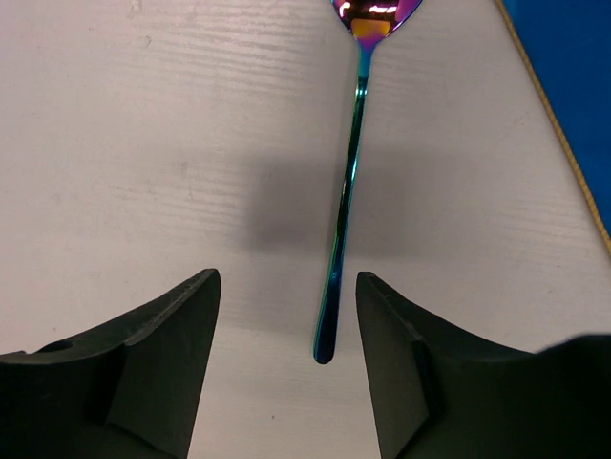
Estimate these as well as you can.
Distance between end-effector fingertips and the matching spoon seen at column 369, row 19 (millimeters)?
100
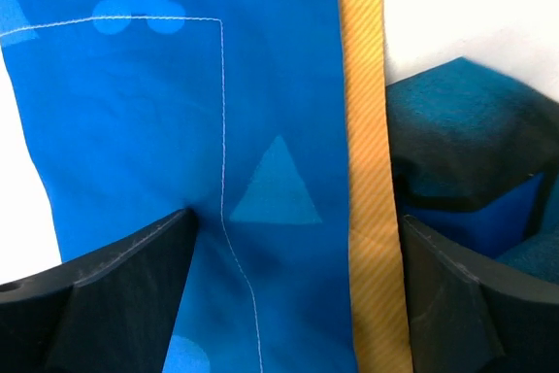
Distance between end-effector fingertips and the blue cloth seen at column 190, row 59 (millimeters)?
70
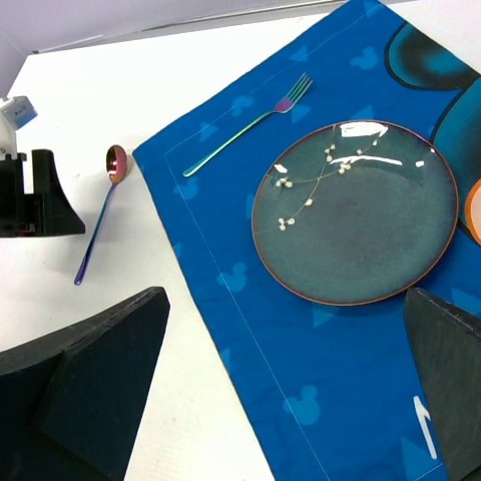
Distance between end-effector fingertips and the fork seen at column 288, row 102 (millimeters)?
426
